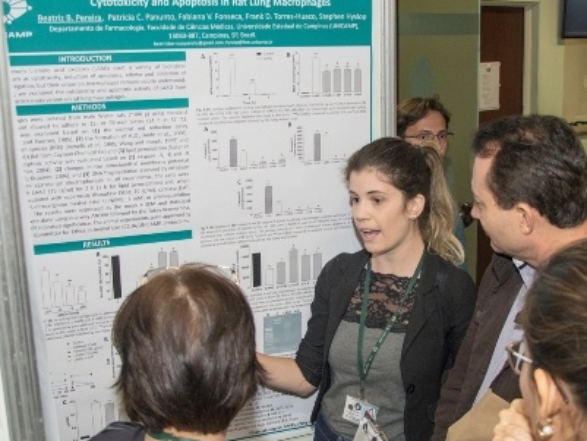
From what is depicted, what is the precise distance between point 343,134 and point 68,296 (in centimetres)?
87

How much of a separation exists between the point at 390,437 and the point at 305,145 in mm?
830

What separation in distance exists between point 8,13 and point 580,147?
4.40 ft

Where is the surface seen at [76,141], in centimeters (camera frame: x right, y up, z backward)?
(-52, 19, -213)

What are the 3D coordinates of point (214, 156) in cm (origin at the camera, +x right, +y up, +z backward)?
(-21, 17, -228)

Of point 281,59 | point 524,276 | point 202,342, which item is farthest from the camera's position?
point 281,59

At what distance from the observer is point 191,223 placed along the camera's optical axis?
228 centimetres

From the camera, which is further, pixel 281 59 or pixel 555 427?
pixel 281 59

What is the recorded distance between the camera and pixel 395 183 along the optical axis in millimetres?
2301

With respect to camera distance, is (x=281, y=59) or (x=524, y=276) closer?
(x=524, y=276)

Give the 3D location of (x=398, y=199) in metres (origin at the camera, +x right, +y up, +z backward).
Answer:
(0.28, 0.05, -2.31)

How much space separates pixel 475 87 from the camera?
4.72 m

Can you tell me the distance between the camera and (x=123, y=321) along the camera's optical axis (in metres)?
1.43

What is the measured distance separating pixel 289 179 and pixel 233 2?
1.60 feet

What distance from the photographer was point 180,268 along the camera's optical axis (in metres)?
1.49

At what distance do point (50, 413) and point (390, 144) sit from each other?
4.31 ft

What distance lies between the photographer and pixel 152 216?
2.23 metres

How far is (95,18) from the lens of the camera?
6.93 ft

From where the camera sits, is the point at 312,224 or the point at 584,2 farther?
the point at 584,2

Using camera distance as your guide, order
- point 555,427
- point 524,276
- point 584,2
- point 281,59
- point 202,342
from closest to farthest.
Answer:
point 555,427 < point 202,342 < point 524,276 < point 281,59 < point 584,2

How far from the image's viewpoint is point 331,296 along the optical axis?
7.78ft

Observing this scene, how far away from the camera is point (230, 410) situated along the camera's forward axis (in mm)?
1398

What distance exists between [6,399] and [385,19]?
1609 millimetres
